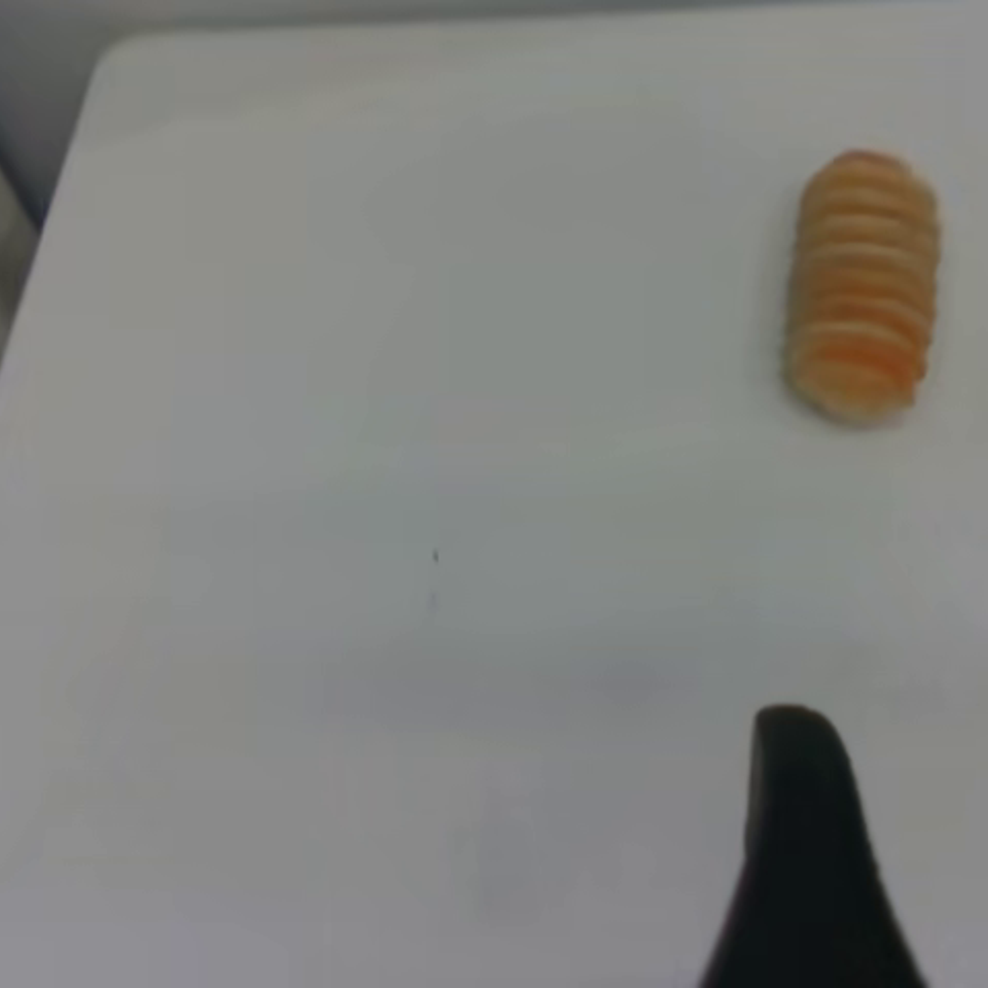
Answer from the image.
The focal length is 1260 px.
object width the bread (cm) = 6.3
measured depth of the bread (cm) = 56.5
